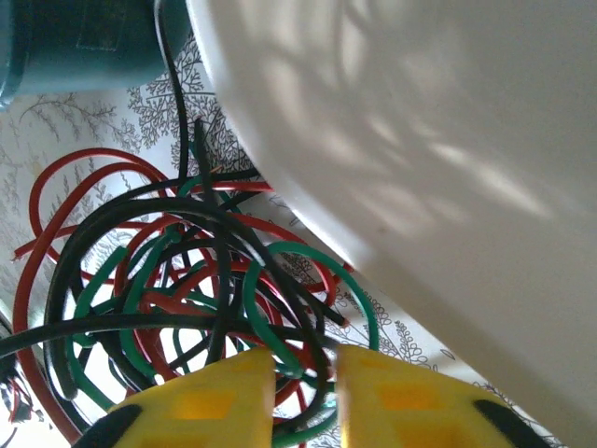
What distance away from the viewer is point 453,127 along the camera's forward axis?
9.5cm

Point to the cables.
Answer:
(187, 280)

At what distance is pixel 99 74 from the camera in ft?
0.380

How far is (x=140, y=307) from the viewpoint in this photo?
122mm

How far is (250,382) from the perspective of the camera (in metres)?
0.071

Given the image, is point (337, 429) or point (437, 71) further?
point (337, 429)

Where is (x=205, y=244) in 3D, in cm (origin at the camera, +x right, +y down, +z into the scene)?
(-3.4, 0.7, 13.0)

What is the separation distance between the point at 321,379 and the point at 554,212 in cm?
7.5

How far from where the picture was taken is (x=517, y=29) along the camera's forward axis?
83mm

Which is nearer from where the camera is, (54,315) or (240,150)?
(54,315)

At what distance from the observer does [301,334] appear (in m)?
0.106

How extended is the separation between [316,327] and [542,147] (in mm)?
84

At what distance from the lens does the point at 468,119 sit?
0.306 feet

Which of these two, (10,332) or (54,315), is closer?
(54,315)

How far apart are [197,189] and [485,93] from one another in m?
0.100

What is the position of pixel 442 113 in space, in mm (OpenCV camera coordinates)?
(37, -29, 96)

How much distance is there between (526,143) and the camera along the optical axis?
0.088 m

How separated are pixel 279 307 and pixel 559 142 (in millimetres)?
93
